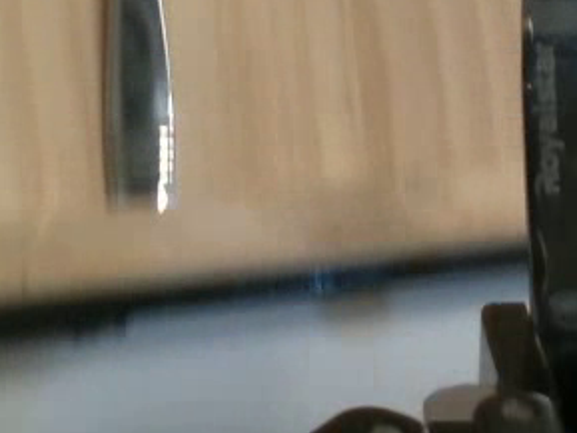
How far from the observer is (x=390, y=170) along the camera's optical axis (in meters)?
0.359

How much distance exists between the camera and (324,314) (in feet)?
1.224

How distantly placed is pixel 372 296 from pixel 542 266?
207 millimetres

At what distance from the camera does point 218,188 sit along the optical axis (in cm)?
35.6

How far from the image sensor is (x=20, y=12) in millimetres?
355

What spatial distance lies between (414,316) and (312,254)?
0.106m

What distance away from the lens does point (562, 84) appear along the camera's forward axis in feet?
0.522

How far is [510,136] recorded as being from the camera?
1.189 ft

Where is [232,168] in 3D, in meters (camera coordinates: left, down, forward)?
(0.016, -0.014, 0.356)

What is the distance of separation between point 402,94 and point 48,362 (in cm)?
13.3

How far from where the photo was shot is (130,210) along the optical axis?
0.905 ft

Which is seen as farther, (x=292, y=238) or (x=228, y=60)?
(x=228, y=60)

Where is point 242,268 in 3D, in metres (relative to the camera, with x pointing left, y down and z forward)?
(0.010, 0.012, 0.276)

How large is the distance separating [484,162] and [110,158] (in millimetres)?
109

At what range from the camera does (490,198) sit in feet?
0.918

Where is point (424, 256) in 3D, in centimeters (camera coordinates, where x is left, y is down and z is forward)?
(-3.2, 0.9, 28.2)

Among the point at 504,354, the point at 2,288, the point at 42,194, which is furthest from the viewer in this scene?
the point at 42,194

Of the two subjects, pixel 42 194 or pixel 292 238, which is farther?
pixel 42 194

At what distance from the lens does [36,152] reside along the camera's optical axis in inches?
13.91

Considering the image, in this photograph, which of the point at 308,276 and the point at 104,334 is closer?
the point at 308,276

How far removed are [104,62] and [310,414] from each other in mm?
122

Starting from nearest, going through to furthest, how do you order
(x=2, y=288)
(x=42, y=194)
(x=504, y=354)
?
(x=504, y=354) → (x=2, y=288) → (x=42, y=194)

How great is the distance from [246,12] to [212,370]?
0.109 m
